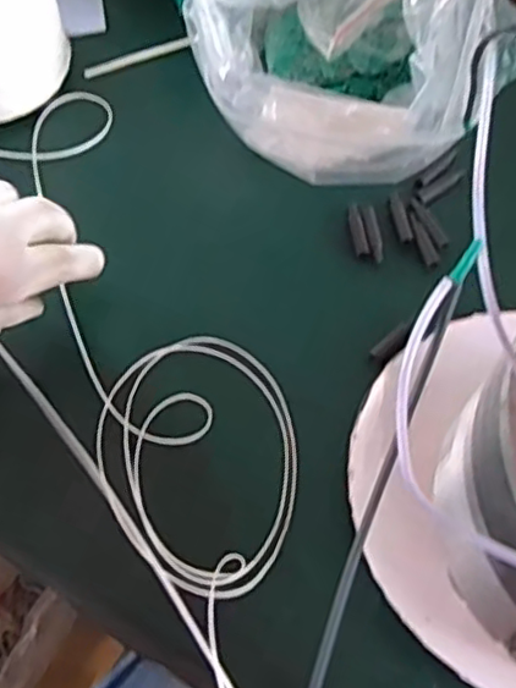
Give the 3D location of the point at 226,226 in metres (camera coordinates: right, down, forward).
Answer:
(-0.020, -0.074, 0.466)

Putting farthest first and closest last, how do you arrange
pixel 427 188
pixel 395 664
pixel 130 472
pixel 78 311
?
pixel 427 188
pixel 78 311
pixel 130 472
pixel 395 664

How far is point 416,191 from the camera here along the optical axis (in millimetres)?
473

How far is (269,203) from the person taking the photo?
0.472m

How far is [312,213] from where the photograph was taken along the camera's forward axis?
467mm

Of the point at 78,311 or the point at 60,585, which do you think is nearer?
the point at 60,585

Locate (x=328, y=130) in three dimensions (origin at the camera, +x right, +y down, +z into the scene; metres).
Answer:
(0.043, -0.133, 0.462)

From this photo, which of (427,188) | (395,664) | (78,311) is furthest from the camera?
(427,188)

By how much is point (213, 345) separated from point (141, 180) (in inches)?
5.17

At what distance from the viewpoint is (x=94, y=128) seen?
497 millimetres

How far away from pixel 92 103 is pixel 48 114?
1.22 inches

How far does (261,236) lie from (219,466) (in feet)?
0.497

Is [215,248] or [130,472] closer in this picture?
[130,472]

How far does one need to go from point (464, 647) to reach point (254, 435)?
141mm

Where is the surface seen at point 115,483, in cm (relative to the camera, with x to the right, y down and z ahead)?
(-7.4, 7.2, 38.0)

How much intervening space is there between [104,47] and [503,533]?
0.430 meters

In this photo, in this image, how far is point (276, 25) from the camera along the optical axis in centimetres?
51.1

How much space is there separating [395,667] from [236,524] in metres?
0.098

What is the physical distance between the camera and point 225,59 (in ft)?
1.421

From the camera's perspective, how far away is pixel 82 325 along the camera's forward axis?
1.382 feet

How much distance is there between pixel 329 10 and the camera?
0.477 metres

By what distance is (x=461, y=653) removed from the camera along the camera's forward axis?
1.110ft

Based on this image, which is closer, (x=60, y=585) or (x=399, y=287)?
(x=60, y=585)
